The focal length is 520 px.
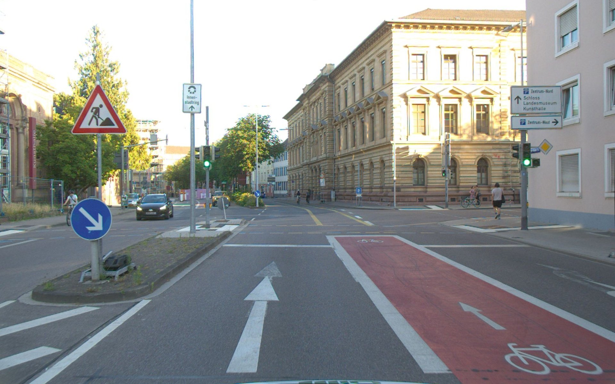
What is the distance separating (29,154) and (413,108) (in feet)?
108

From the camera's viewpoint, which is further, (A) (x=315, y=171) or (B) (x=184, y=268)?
(A) (x=315, y=171)

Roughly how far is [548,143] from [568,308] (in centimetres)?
1364

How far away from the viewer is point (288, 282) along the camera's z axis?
8655mm

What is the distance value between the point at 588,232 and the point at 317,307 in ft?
45.0

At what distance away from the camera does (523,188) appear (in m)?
22.8

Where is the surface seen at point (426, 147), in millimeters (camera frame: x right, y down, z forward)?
(10715, -3721, 48522)

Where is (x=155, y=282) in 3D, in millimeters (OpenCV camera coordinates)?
(-2403, 1358, 7894)

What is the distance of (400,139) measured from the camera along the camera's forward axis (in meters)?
48.3

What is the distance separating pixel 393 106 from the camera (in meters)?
48.3

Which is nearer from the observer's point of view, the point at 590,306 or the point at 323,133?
the point at 590,306

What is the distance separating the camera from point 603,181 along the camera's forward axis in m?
17.8

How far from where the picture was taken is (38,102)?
40.8m

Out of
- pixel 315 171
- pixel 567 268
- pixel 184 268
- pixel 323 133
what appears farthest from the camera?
pixel 315 171

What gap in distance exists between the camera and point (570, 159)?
2003cm

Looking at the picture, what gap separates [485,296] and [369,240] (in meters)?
8.39

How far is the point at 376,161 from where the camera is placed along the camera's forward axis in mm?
52896

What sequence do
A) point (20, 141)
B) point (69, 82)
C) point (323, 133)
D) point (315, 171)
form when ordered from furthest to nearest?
point (315, 171) → point (323, 133) → point (69, 82) → point (20, 141)

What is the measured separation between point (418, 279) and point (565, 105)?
581 inches

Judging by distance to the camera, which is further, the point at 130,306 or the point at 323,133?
the point at 323,133

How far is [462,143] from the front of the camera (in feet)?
160

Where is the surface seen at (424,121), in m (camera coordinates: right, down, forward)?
(10.64, -6.16, 49.29)

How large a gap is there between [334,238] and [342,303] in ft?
30.8
